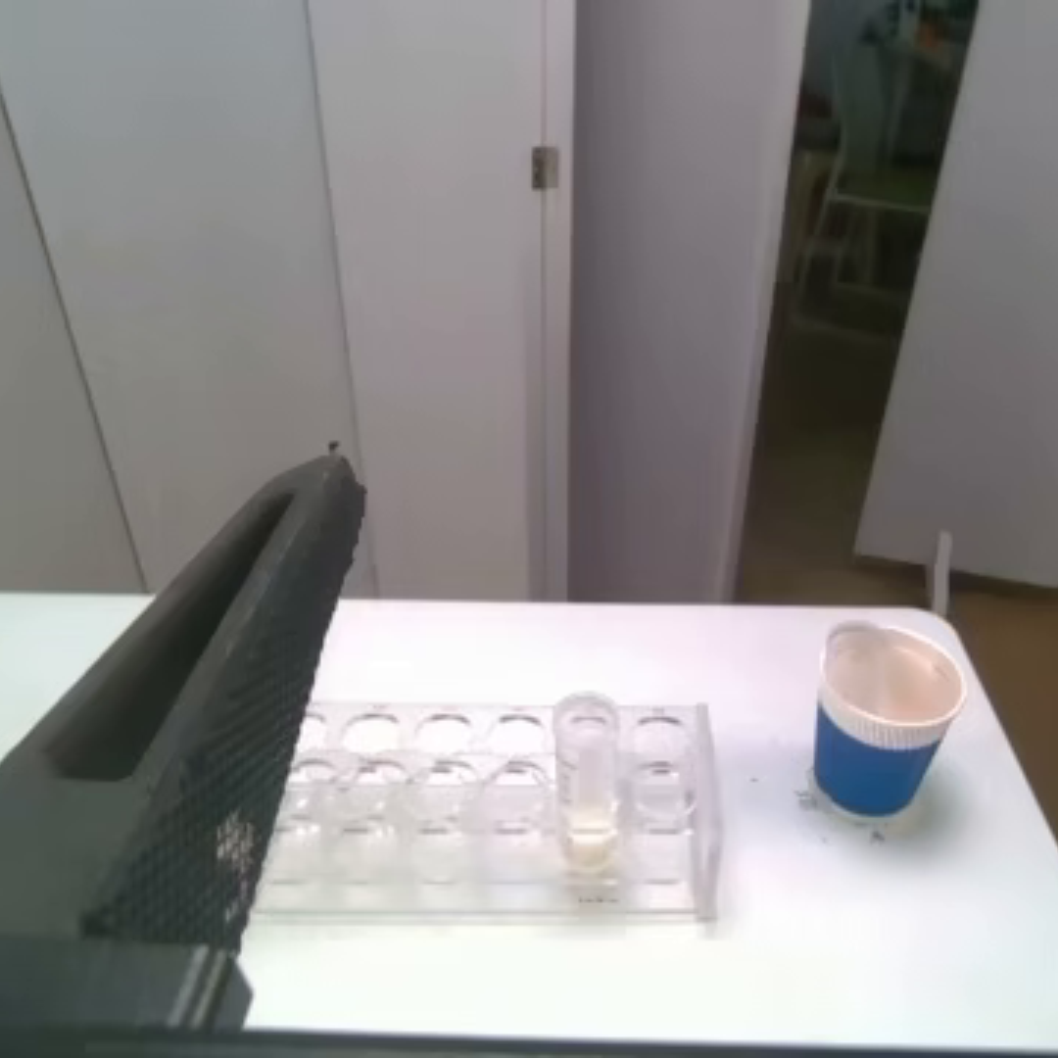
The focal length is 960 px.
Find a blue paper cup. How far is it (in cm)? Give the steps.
Location: (889, 671)
Edges: (882, 814), (895, 629)
Size in pixels = sqrt((895 - 882)^2 + (814 - 629)^2) = 185 px
Actual size ≈ 10.1 cm
Depth = focal length * actual size / size in pixels = 960 * 10.1 / 185 = 52.4 cm
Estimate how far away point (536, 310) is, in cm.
107.8
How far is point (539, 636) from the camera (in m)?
0.642
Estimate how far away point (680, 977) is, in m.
0.454
